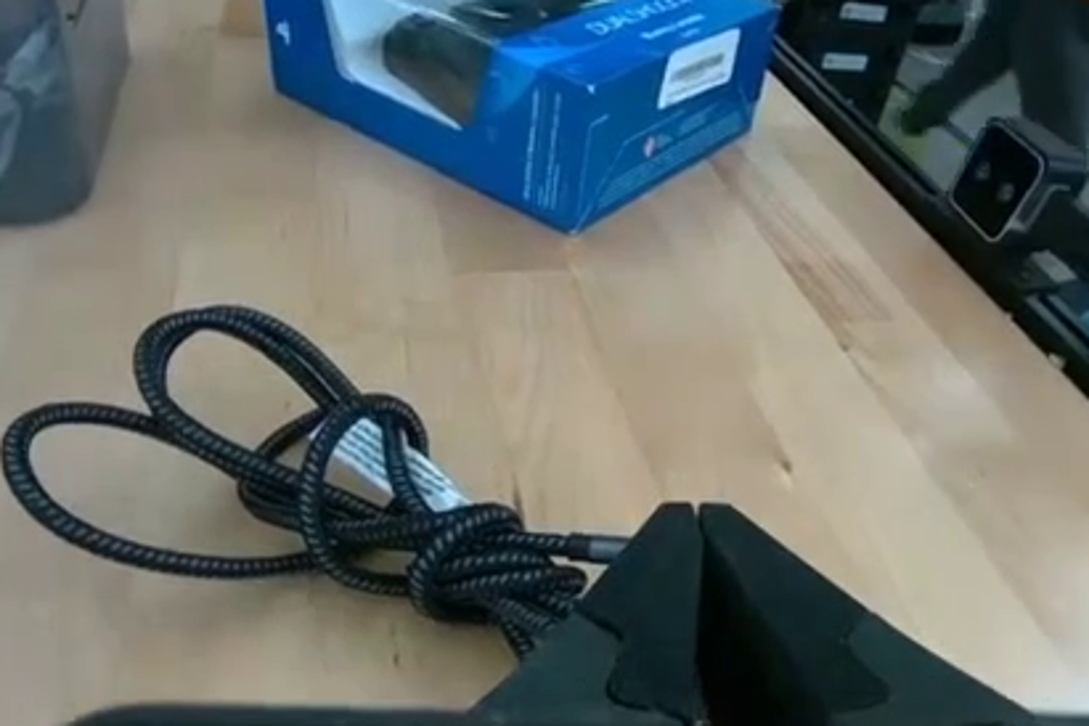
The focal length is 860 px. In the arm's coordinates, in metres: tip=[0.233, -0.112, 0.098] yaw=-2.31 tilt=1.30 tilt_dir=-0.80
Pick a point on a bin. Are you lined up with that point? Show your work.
Bin: at (51, 109)
Where the gripper would land if lowered vertically: below the picture
Gap right in the picture ~ -0.199 m
Gap up in the picture ~ 0.220 m
Picture right, in the arm's axes = (cos(yaw), sin(yaw)) = (cos(-2.31), sin(-2.31)) = (-0.674, -0.739)
Picture up, in the arm's axes = (-sin(yaw), cos(yaw)) = (0.739, -0.674)
Move = gap right * picture right + gap up * picture up = -0.199 * (-0.674, -0.739) + 0.220 * (0.739, -0.674) = (0.297, -0.001) m
Target = tip + move = (0.233, -0.112) + (0.297, -0.001) = (0.530, -0.113) m
Distance to move = sqrt(0.297**2 + (-0.001)**2) = 0.297 m
Lined up (within 0.02 m)? 0.297 >= 0.02, so no
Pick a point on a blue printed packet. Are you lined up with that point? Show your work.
Blue printed packet: at (525, 54)
Where the gripper would land if lowered vertically: below the picture
Gap right in the picture ~ -0.041 m
Gap up in the picture ~ 0.275 m
Picture right, in the arm's axes = (cos(yaw), sin(yaw)) = (cos(-2.31), sin(-2.31)) = (-0.674, -0.739)
Picture up, in the arm's axes = (-sin(yaw), cos(yaw)) = (0.739, -0.674)
Move = gap right * picture right + gap up * picture up = -0.041 * (-0.674, -0.739) + 0.275 * (0.739, -0.674) = (0.231, -0.155) m
Target = tip + move = (0.233, -0.112) + (0.231, -0.155) = (0.464, -0.267) m
Distance to move = sqrt(0.231**2 + (-0.155)**2) = 0.278 m
Lined up (within 0.02 m)? 0.278 >= 0.02, so no
